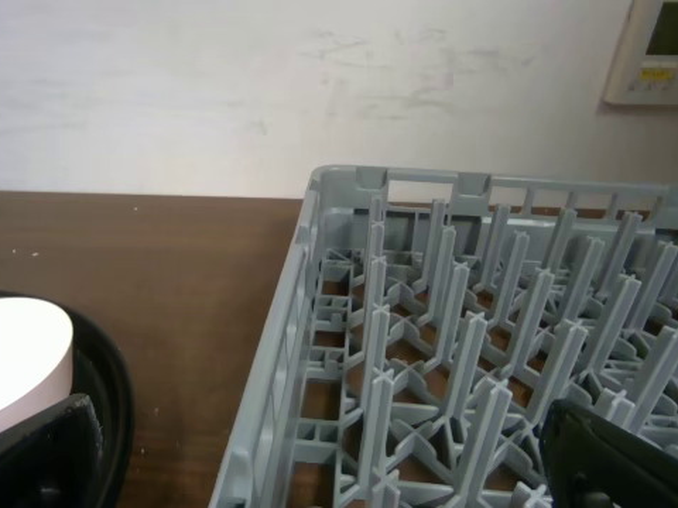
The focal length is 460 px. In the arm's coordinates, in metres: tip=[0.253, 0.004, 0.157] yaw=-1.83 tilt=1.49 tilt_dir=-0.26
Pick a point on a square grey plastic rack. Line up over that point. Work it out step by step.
Square grey plastic rack: at (461, 352)
Where the gripper would land: below the image
Offset right in the image ~ 0.087 m
Offset up in the image ~ 0.141 m
Image right, in the arm's axes = (cos(yaw), sin(yaw)) = (cos(-1.83), sin(-1.83)) = (-0.256, -0.967)
Image up, in the arm's axes = (-sin(yaw), cos(yaw)) = (0.967, -0.256)
Move = offset right * image right + offset up * image up = 0.087 * (-0.256, -0.967) + 0.141 * (0.967, -0.256) = (0.114, -0.120) m
New position = tip + move = (0.253, 0.004) + (0.114, -0.120) = (0.367, -0.116) m
Length of the move = sqrt(0.114**2 + (-0.120)**2) = 0.166 m
Lined up to begin with (within 0.02 m)? 0.166 >= 0.02, so no
